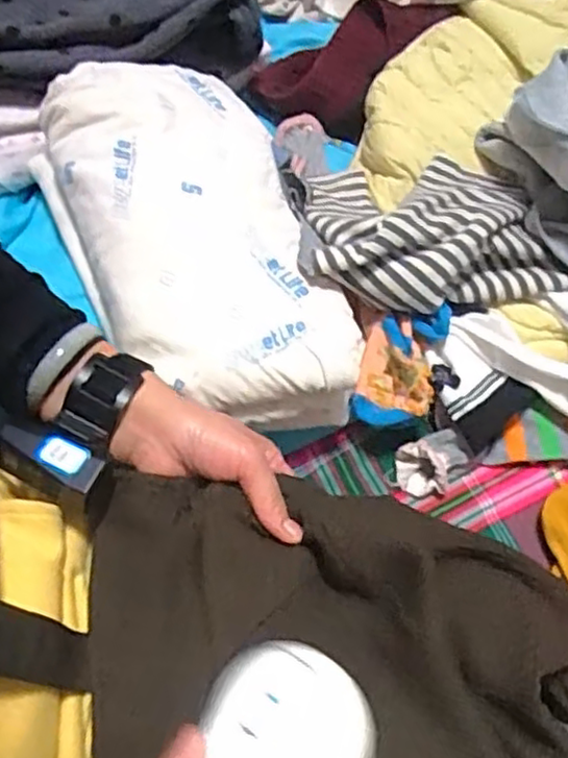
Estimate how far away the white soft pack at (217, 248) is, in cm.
54.3
